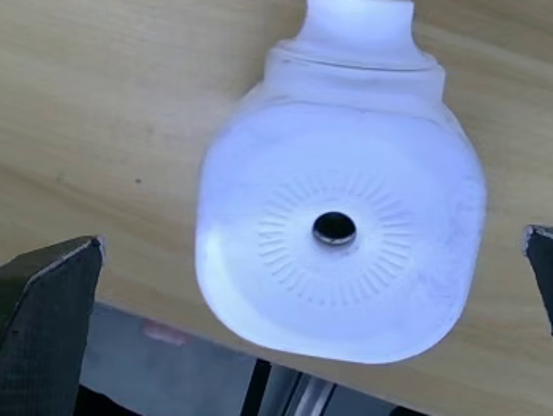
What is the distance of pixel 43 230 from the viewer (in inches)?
7.21

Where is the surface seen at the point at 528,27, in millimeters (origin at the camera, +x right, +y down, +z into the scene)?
(57, -41, 139)

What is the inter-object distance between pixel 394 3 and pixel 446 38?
0.034 metres

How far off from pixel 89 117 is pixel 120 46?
0.023 metres

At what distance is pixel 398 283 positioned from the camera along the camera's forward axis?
4.55 inches

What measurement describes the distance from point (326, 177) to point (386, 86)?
20mm

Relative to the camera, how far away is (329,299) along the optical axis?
118 mm

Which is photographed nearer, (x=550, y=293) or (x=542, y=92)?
(x=550, y=293)

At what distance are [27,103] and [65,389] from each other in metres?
0.108

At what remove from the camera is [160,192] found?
0.175 meters

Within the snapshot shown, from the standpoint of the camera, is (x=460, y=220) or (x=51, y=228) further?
(x=51, y=228)

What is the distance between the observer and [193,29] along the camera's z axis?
0.152 meters

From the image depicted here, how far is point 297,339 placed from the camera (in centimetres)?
11.9

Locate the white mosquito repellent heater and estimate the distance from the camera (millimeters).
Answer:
(337,223), 116 millimeters

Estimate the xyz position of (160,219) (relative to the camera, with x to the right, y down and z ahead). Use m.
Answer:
(-0.034, 0.004, 0.179)

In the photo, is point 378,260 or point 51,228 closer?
point 378,260

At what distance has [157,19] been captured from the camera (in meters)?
0.152

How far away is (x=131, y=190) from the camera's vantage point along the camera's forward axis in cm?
17.6
